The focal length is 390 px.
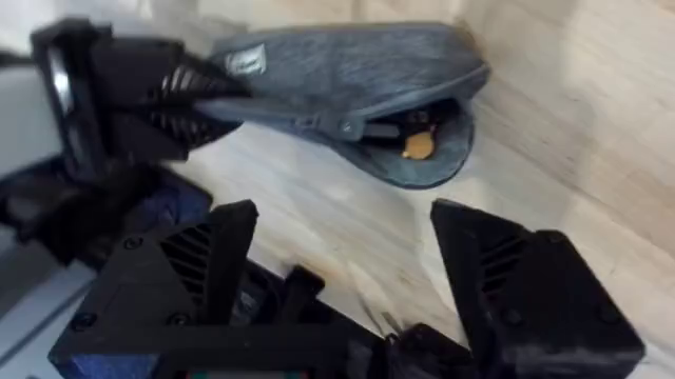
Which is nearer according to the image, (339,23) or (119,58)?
(119,58)

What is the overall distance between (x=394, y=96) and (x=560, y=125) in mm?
157

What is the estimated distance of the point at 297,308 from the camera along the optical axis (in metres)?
0.464

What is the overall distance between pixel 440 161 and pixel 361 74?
89 millimetres

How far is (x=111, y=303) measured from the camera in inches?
4.41

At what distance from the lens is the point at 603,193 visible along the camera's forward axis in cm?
32.9

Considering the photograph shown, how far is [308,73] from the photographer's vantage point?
279mm

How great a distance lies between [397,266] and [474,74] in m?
0.260

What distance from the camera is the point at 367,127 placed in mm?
264

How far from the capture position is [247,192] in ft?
1.454

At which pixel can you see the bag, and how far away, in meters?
[348, 67], 0.260 meters

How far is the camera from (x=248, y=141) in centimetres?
40.4

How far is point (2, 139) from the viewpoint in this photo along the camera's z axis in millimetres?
223

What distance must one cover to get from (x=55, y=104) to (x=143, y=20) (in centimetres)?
15.4

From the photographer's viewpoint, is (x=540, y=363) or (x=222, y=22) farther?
(x=222, y=22)

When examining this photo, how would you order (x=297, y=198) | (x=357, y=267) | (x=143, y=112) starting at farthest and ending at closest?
(x=357, y=267), (x=297, y=198), (x=143, y=112)

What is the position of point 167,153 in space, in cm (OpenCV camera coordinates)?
(-13.3, -2.3, 29.4)

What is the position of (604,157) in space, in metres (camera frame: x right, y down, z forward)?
(0.214, -0.022, 0.314)
